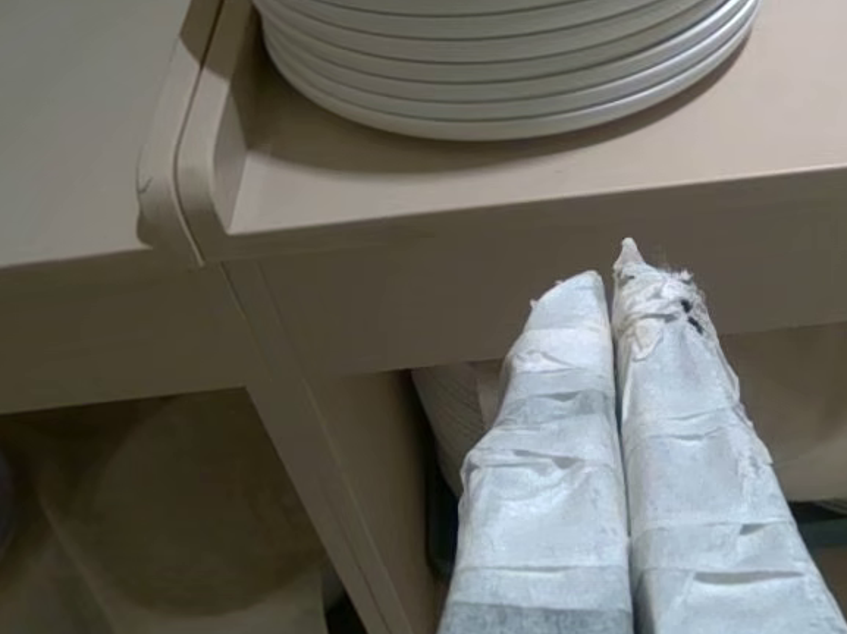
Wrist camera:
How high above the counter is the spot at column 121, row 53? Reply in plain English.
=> It's 0 mm up.
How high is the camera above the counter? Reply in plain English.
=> The camera is at 239 mm.
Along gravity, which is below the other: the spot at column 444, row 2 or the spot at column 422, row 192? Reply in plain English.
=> It's the spot at column 422, row 192.
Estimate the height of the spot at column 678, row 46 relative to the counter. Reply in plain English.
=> Its height is 29 mm.
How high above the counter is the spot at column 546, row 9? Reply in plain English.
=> Its height is 62 mm.
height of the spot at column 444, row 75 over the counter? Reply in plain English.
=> Its height is 39 mm.
